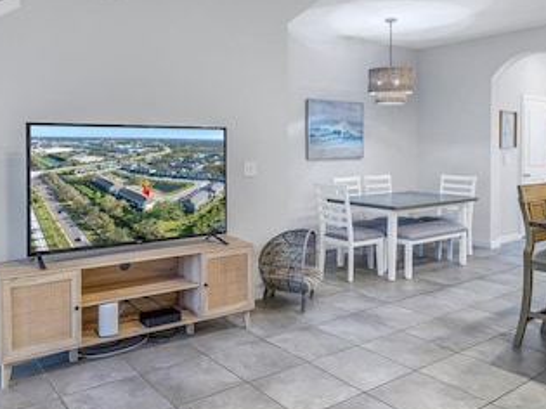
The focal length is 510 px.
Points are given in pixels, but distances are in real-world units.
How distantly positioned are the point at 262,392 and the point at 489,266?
399cm

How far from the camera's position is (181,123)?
400cm

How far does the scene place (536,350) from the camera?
3563 millimetres

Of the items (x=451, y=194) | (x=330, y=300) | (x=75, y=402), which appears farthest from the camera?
(x=451, y=194)

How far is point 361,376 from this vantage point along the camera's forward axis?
3.12 m

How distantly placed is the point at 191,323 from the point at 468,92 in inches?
202

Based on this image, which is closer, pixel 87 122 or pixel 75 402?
pixel 75 402

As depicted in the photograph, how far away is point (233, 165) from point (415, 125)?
13.7 ft

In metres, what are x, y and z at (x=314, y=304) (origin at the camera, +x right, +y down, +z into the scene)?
(0.36, 0.88, 4.57)

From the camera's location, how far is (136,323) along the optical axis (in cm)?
356

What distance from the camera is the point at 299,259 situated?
14.4ft

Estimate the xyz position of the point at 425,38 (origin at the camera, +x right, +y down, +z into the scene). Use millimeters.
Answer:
(1994, -2179, 6780)

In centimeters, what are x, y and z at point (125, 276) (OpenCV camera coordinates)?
(-108, 53, 373)

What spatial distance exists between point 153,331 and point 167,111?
165 centimetres

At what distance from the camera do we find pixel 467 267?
5.90 m

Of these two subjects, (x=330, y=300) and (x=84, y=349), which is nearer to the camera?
(x=84, y=349)

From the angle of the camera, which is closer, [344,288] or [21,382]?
[21,382]

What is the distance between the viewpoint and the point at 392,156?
737 cm

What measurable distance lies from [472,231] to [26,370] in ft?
18.7

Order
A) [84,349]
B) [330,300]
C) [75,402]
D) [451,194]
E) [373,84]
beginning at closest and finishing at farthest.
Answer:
[75,402], [84,349], [330,300], [373,84], [451,194]

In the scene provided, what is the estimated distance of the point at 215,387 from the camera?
297cm

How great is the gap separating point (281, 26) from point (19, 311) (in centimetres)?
317

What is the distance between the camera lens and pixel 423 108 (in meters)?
7.54
